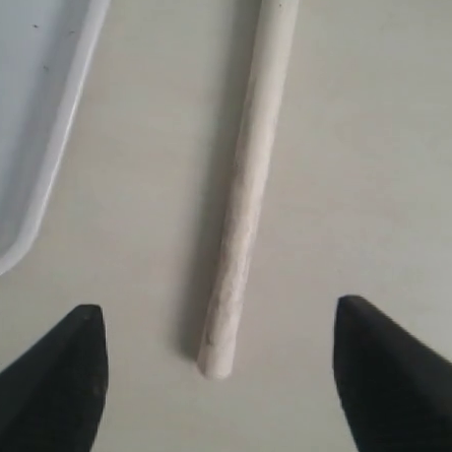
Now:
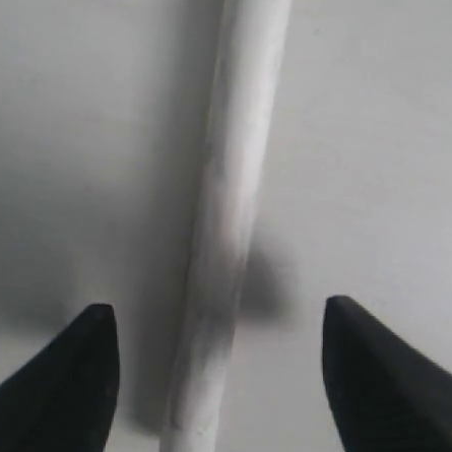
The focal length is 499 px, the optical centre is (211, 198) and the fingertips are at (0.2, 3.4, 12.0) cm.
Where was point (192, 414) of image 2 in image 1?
[219, 335]
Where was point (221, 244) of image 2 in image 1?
[239, 228]
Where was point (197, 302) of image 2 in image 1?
[224, 264]
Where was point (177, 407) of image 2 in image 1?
[210, 330]
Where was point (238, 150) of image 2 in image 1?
[252, 171]
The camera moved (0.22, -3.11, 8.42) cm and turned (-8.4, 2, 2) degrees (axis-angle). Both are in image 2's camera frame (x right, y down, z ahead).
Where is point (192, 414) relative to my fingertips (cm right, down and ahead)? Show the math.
Same point in image 1: (219, 335)
Lens distortion: small
With the camera's turn undone = (219, 335) rotated by (8.4, -2, -2) degrees = (205, 259)
Parallax in y = 259 − 414 = -155 px
Pixels from centre = 259 − 198 = 61 px
Depth = (focal length × move down − pixels from centre × move ahead) / parallax = (499 × (-3.11) − 61 × 8.42) / (-155) = (-1551.89 − 513.62) / (-155) = -2065.51 / (-155) = 13.3 cm
Right of the camera = (x − centre x) × depth / focal length = (192 − 211) × 13.3 / 499 = -0.5 cm
Down from the camera = (y − centre y) × depth / focal length = (414 − 198) × 13.3 / 499 = 5.8 cm
Offset = (right, down, depth) − fingertips = (-0.5, 5.8, 13.3) − (0.2, 3.4, 12.0) = (-0.7, 2.4, 1.3) cm
Between the fingers? no
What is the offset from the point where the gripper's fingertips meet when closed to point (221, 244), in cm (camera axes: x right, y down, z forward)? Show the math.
Same point in image 1: (239, 228)
Lens distortion: small
With the camera's turn undone = (239, 228) rotated by (8.4, -2, -2) degrees = (221, 154)
Parallax in y = 154 − 244 = -90 px
Pixels from centre = 154 − 198 = -44 px
Depth = (focal length × move down − pixels from centre × move ahead) / parallax = (499 × (-3.11) − (-44) × 8.42) / (-90) = (-1551.89 − (-370.48)) / (-90) = -1181.41 / (-90) = 13.1 cm
Right of the camera = (x − centre x) × depth / focal length = (221 − 211) × 13.1 / 499 = 0.3 cm
Down from the camera = (y − centre y) × depth / focal length = (244 − 198) × 13.1 / 499 = 1.2 cm
Offset = (right, down, depth) − fingertips = (0.3, 1.2, 13.1) − (0.2, 3.4, 12.0) = (0.1, -2.2, 1.1) cm
Between the fingers? no
